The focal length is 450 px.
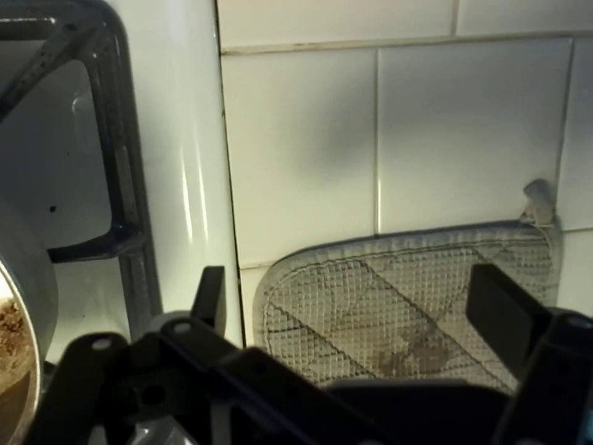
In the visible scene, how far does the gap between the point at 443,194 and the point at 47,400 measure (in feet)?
0.757

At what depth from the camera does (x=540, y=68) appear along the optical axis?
26.0 centimetres

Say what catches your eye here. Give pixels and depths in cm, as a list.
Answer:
- grey-beige quilted pot holder (379,309): 27.0 cm

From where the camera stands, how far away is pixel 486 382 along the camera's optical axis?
29.3 centimetres

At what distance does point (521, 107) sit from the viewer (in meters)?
0.263

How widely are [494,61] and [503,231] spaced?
0.310ft

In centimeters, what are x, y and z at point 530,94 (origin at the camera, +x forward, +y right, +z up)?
(26.2, 13.0, 7.1)

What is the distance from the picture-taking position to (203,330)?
4.43 inches

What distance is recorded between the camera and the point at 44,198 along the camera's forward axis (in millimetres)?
254

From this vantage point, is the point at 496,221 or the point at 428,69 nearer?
the point at 428,69

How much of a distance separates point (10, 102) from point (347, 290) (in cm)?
19.4

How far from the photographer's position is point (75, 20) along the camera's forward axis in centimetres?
20.5

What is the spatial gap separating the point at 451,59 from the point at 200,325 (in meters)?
0.206

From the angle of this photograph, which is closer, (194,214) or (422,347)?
(194,214)

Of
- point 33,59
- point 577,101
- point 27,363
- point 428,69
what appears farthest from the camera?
point 577,101

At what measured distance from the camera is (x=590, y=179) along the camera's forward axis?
284mm

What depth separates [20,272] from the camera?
15.6 centimetres

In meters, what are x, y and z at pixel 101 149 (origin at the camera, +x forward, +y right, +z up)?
(0.229, -0.101, 0.038)
